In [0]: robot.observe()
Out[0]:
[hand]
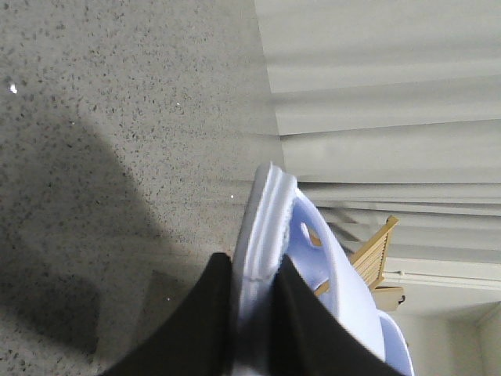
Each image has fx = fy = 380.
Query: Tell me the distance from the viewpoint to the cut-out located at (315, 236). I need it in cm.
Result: 15.8
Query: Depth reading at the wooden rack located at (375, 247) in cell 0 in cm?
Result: 102.4
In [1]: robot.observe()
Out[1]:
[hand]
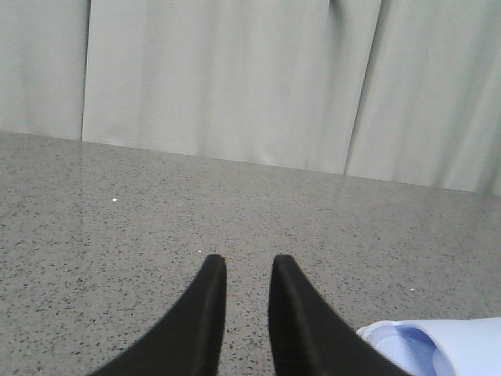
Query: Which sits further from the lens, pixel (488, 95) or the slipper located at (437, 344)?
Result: pixel (488, 95)
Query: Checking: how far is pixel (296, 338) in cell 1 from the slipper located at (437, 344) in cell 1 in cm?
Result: 19.8
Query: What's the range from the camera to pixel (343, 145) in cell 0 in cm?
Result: 86.3
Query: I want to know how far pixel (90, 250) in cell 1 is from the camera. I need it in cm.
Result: 34.2
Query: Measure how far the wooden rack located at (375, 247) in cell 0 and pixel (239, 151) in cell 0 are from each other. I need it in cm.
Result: 65.3
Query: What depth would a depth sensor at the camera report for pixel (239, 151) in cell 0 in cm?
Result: 51.9
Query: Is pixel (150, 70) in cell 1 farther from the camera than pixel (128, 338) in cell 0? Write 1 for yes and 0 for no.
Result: 1
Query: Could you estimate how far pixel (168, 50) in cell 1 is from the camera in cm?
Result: 55.4
